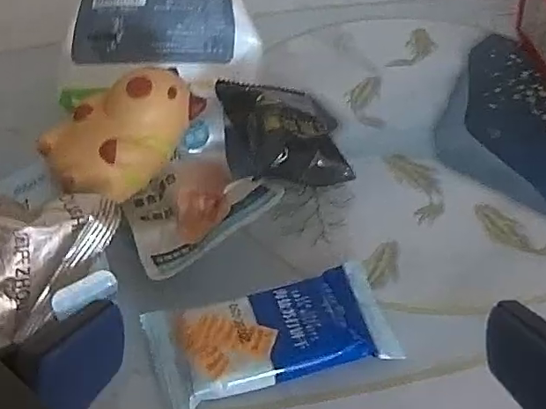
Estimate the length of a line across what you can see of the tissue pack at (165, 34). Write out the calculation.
Physical size ≈ 10.7 cm
Opposite edges: (63, 51), (251, 21)
Size in pixels = √((251 - 63)² + (51 - 21)²) = 190 px
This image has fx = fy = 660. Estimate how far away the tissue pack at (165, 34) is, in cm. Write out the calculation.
Depth = focal length · physical size / size in pixels = 660 · 10.7 / 190 = 37.2 cm
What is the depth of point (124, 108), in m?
0.28
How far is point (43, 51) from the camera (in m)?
0.43
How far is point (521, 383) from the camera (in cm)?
11.2
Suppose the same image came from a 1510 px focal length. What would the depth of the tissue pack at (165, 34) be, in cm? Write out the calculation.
Depth = focal length · physical size / size in pixels = 1510 · 10.7 / 190 = 85.0 cm
